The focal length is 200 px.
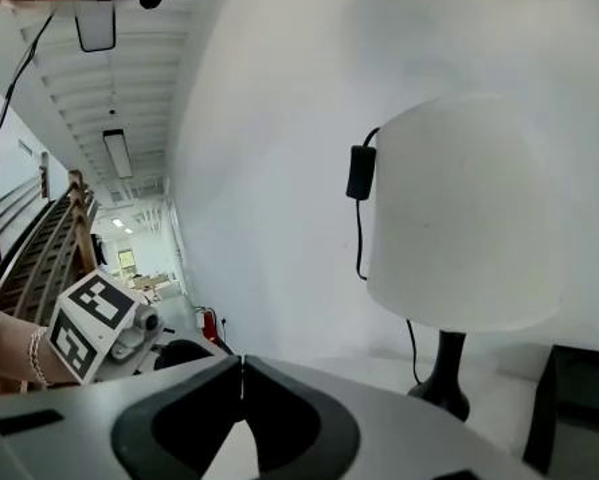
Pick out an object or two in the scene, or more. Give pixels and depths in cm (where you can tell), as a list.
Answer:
- wall [262,121]: 61.4 cm
- lampshade [464,213]

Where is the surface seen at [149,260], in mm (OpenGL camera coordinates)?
(-3433, -435, -3797)

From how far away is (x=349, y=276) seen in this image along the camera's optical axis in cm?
48.5

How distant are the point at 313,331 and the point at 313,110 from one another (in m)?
0.626

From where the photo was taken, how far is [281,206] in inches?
25.31

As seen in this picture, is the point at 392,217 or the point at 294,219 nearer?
the point at 392,217

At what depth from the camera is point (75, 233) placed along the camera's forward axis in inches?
56.07

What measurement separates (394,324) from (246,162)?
0.714 metres

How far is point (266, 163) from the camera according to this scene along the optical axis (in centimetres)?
65.5

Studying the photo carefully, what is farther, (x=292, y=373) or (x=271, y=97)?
(x=271, y=97)

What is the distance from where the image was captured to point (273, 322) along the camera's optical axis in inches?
32.77

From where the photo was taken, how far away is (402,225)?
17.7 cm

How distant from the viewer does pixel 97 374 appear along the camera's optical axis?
8.8 cm

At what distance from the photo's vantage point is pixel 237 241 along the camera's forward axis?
0.978m

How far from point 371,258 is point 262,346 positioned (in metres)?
0.960

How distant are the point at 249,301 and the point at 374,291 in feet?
2.940

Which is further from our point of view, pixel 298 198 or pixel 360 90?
pixel 298 198

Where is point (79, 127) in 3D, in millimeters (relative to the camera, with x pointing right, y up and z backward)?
(-2130, 1270, -1143)
